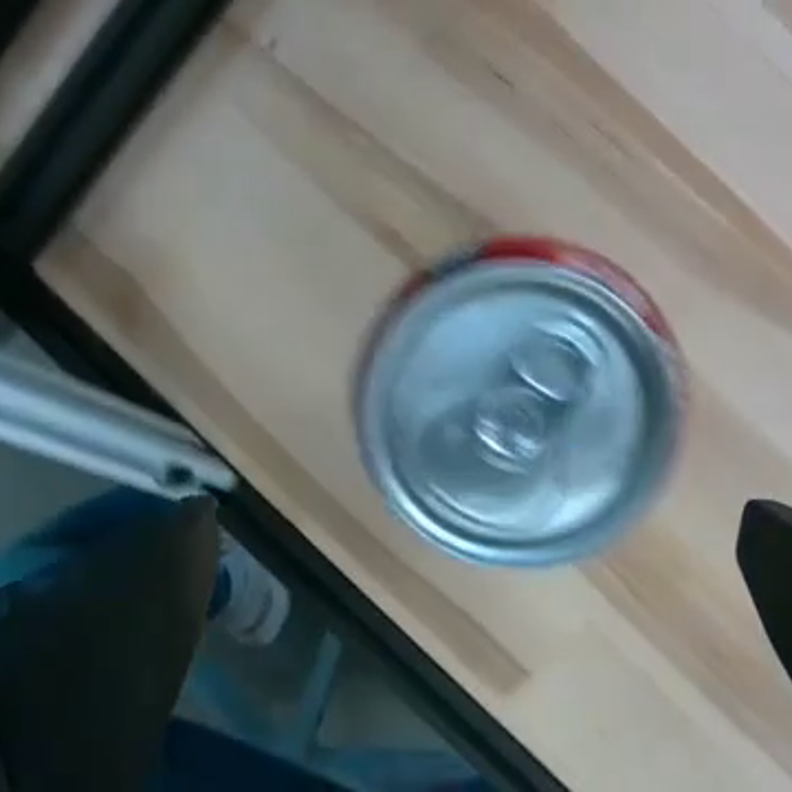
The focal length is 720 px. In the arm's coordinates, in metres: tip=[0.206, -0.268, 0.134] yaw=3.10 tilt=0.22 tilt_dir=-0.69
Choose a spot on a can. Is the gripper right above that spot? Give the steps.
Can: at (520, 372)
Going straight down, the gripper lands at: (493, 478)
Offset right in the image ≈ 0.004 m
Offset up in the image ≈ 0.019 m
Image right, in the arm's axes = (cos(yaw), sin(yaw)) = (cos(3.10), sin(3.10)) = (-0.999, 0.042)
Image up, in the arm's axes = (-sin(yaw), cos(yaw)) = (-0.042, -0.999)
Move = offset right × image right + offset up × image up = 0.004 × (-0.999, 0.042) + 0.019 × (-0.042, -0.999) = (-0.005, -0.019) m
Goal = tip + move = (0.206, -0.268) + (-0.005, -0.019) = (0.201, -0.287) m
Length of the move = √((-0.005)² + (-0.019)²) = 0.01965 m
Lined up (within 0.02 m)? 0.01965 < 0.02, so yes
